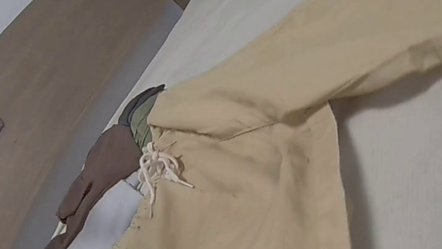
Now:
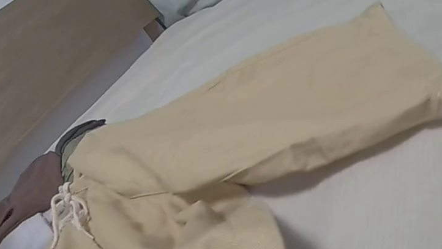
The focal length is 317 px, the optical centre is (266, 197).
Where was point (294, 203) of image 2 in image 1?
[409, 108]
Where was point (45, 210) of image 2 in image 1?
[129, 174]
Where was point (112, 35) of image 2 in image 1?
[144, 9]
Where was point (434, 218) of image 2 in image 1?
out of view
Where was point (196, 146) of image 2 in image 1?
[305, 70]
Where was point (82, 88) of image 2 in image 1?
[125, 65]
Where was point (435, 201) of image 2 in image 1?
out of view
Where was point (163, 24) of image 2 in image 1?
out of view
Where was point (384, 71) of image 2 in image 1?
out of view
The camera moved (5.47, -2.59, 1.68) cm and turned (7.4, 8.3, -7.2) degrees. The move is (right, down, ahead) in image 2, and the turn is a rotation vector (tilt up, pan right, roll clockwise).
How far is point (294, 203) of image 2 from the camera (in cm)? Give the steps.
In image 1: (409, 108)
Lens distortion: too large to triangulate
Depth by eye ≈ 19.2 cm
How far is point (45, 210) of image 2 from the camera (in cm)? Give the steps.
In image 1: (129, 174)
Lens distortion: too large to triangulate
Depth by eye ≈ 44.1 cm
